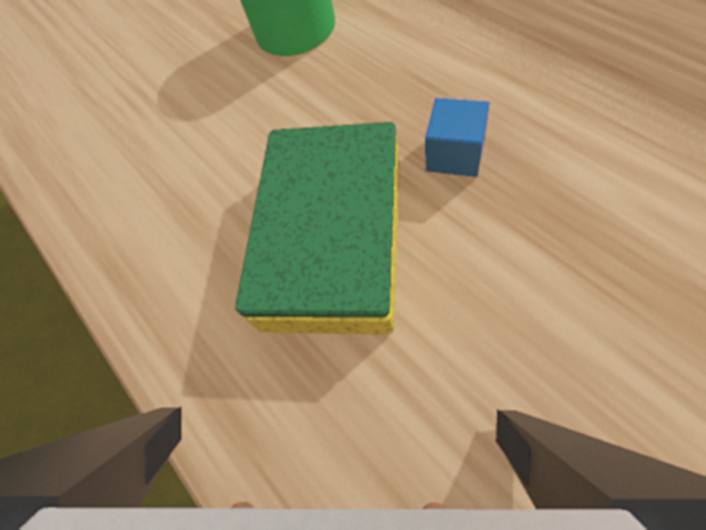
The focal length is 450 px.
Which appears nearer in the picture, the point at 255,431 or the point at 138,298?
the point at 255,431

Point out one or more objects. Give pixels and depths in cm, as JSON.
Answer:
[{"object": "sponge", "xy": [324, 232], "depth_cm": 16.9}, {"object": "block", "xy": [455, 137], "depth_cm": 18.1}]

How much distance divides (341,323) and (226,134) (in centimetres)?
13.0

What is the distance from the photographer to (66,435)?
3.071 ft

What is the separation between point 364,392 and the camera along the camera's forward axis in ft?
0.541

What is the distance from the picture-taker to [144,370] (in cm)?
18.3

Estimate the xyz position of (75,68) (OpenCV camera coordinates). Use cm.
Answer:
(-17.4, -12.3, 28.3)

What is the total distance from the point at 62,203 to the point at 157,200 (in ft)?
0.177

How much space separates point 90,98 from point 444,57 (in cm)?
20.5

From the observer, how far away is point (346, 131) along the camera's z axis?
18.9 centimetres

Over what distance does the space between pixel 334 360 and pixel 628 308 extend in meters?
0.108

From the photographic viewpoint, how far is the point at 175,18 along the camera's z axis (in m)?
0.289

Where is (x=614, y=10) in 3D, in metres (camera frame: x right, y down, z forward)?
(0.132, -0.129, 0.230)

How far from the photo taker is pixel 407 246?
0.619ft

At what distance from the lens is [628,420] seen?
0.147 metres

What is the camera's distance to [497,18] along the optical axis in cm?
24.1

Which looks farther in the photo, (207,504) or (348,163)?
(348,163)

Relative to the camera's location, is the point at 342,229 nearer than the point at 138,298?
Yes
